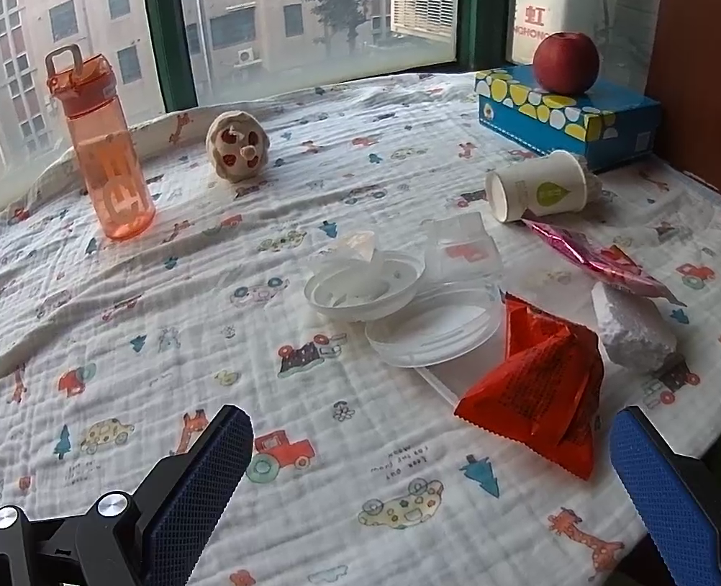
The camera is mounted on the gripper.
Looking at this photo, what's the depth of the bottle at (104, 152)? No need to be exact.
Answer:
Roughly 0.41 meters from the viewpoint.
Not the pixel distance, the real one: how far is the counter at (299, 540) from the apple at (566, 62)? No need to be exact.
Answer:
Roughly 0.54 meters in a straight line.
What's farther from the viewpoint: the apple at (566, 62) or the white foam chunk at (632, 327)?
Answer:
the apple
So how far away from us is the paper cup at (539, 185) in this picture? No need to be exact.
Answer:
Roughly 0.38 meters.
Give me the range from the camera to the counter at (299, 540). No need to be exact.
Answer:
0.22 meters, roughly.
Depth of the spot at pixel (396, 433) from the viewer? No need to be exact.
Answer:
The camera is 0.27 meters from the spot at pixel (396, 433).
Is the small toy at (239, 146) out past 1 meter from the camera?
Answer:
nope
